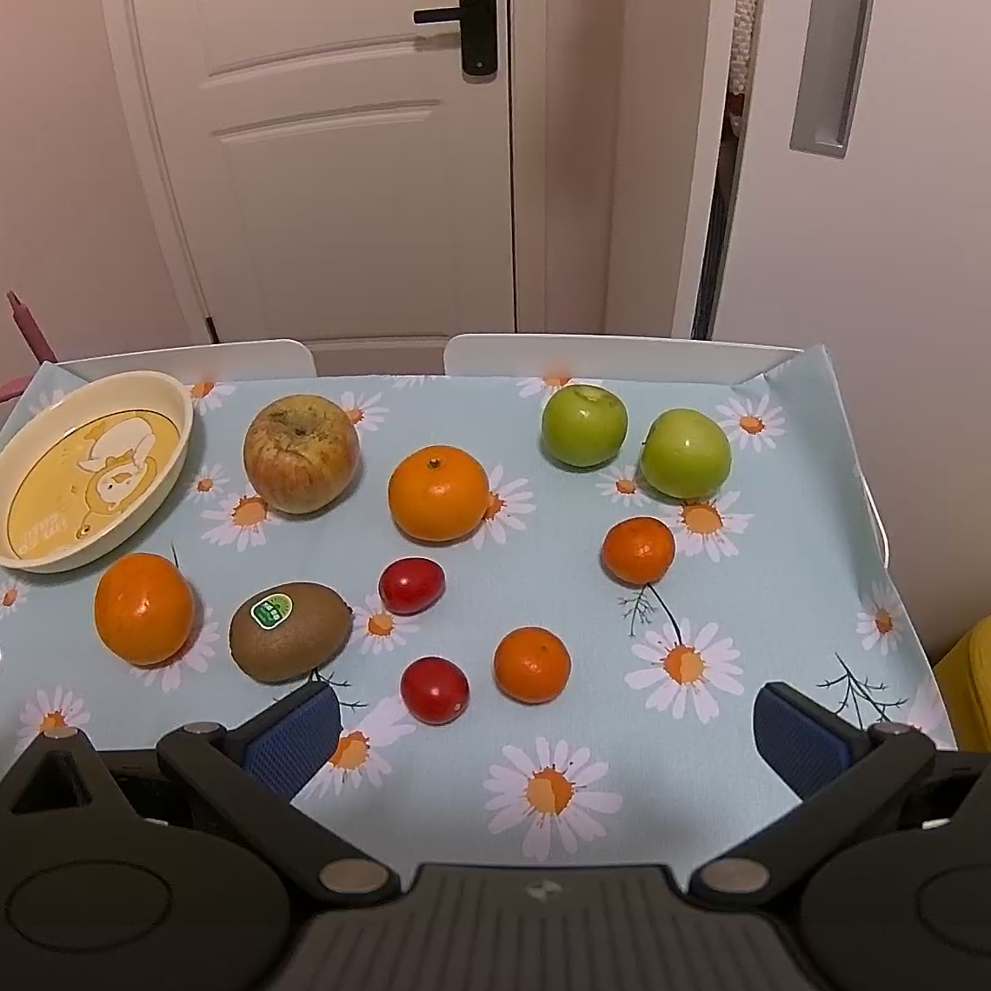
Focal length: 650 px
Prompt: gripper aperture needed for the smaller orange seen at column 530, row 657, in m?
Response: 0.036

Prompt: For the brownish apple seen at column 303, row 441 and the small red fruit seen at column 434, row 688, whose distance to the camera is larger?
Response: brownish apple

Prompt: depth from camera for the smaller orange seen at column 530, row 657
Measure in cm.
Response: 29.7

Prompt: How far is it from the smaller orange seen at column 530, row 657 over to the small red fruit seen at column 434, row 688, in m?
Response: 0.047

